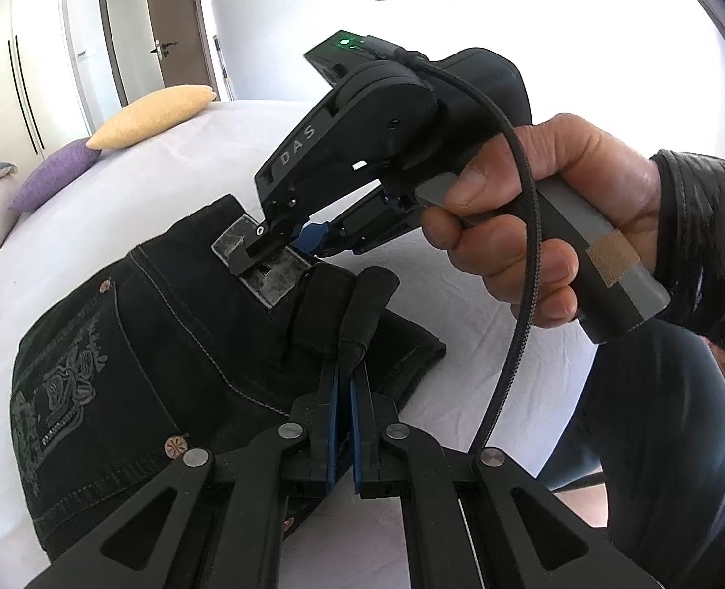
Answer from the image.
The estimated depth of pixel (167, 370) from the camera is 140 millimetres.
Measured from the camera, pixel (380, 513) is 124 millimetres away.
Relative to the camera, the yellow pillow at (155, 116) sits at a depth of 743 millimetres.
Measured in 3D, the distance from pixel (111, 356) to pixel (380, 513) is 167 millimetres.
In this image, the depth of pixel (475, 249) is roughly 117 millimetres.
